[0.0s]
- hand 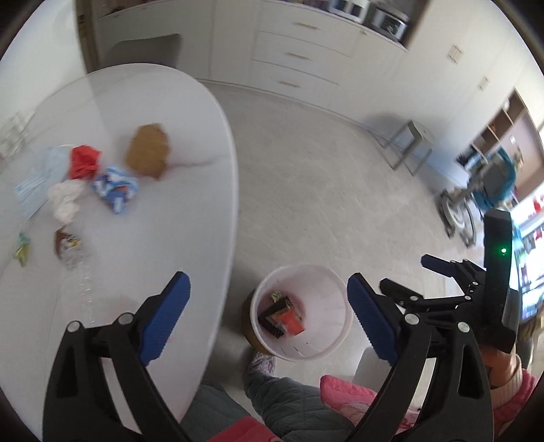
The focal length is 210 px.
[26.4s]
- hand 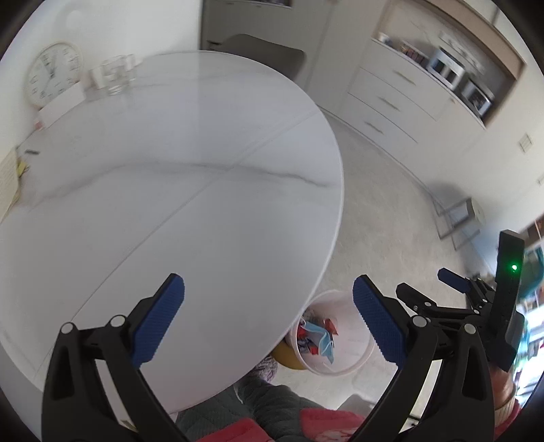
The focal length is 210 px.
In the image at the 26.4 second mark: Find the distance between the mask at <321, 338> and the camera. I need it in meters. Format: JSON {"estimate_m": 0.54}
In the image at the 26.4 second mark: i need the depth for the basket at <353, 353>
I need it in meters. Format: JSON {"estimate_m": 0.50}
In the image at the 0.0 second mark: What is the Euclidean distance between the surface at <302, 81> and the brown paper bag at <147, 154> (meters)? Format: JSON {"estimate_m": 1.79}
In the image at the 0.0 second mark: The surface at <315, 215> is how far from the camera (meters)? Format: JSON {"estimate_m": 1.21}
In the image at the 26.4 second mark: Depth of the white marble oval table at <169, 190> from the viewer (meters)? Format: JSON {"estimate_m": 0.33}
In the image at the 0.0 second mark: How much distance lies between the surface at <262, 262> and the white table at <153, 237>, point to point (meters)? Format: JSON {"estimate_m": 0.81}
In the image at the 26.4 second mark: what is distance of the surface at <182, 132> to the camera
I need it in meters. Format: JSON {"estimate_m": 0.40}
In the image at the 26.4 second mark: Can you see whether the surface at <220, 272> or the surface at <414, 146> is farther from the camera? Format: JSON {"estimate": "surface at <414, 146>"}
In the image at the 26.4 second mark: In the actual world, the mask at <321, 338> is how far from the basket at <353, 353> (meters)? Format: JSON {"estimate_m": 0.12}
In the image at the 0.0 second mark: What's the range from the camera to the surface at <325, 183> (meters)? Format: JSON {"estimate_m": 1.34}
